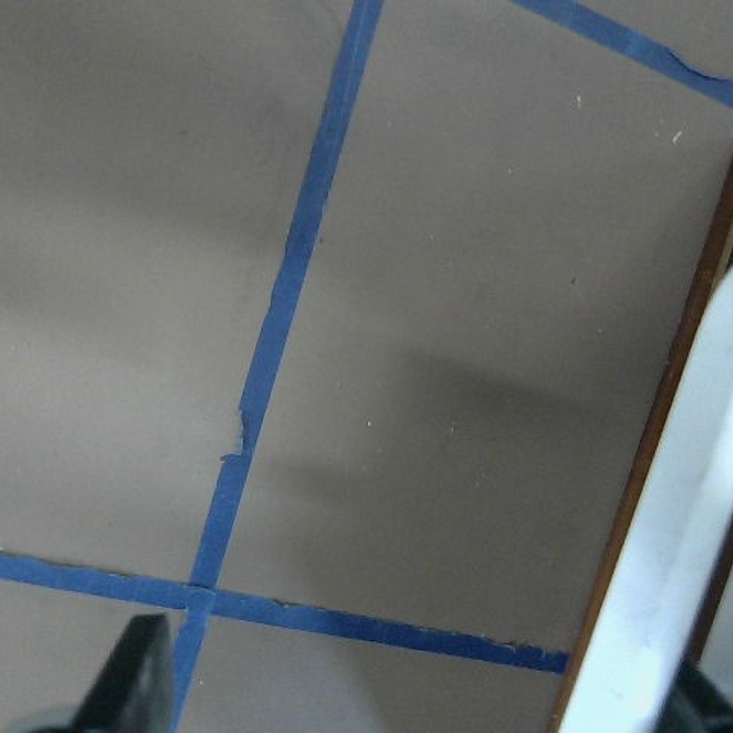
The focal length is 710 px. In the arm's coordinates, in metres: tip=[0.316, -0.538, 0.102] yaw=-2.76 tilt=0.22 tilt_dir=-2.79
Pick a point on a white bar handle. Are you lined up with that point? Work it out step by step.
White bar handle: at (694, 504)
Where the gripper would land: (300, 499)
Offset right in the picture ≈ 0.062 m
Offset up in the picture ≈ 0.030 m
Picture right, in the arm's axes = (cos(yaw), sin(yaw)) = (cos(-2.76), sin(-2.76)) = (-0.928, -0.372)
Picture up, in the arm's axes = (-sin(yaw), cos(yaw)) = (0.372, -0.928)
Move = offset right · picture right + offset up · picture up = 0.062 · (-0.928, -0.372) + 0.030 · (0.372, -0.928) = (-0.046, -0.051) m
Goal = tip + move = (0.316, -0.538) + (-0.046, -0.051) = (0.270, -0.589) m
Distance to move = √((-0.046)² + (-0.051)²) = 0.069 m
Lined up (within 0.02 m)? 0.069 ≥ 0.02, so no
